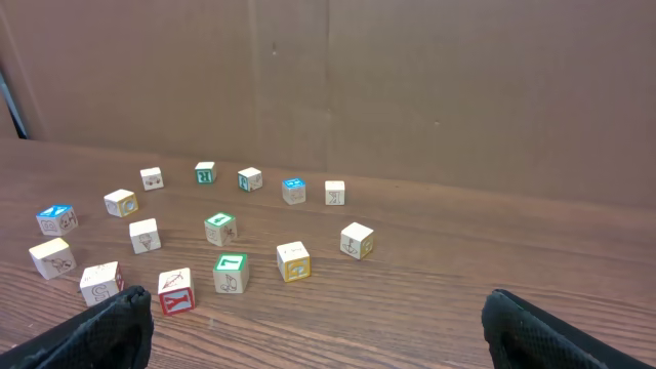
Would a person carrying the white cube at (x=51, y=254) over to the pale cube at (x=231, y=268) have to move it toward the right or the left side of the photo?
right
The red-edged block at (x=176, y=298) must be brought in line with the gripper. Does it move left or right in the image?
right
